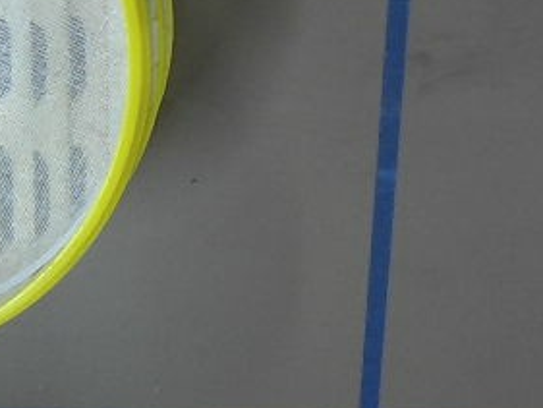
Is the surface at (536, 51) farther from the camera than the surface at (6, 244), or is it the other way around? Return JSON.
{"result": "surface at (536, 51)"}
Estimate the camera's range to the surface at (317, 300). Use centimetres. Return JSON.
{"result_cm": 44.8}
Is the distance from the camera to the surface at (271, 231) smaller than the distance from the camera to the surface at (103, 116)? Return JSON.
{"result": false}
Find the distance between the surface at (271, 231) and the surface at (536, 51). Use centimetres. Return JSON.
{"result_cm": 15.0}
Guess how far the surface at (236, 151) is from the lens. Use centimetres. Return JSON.
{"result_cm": 42.1}
The surface at (431, 188) closer than 76 centimeters to the lens? Return JSON.
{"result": true}
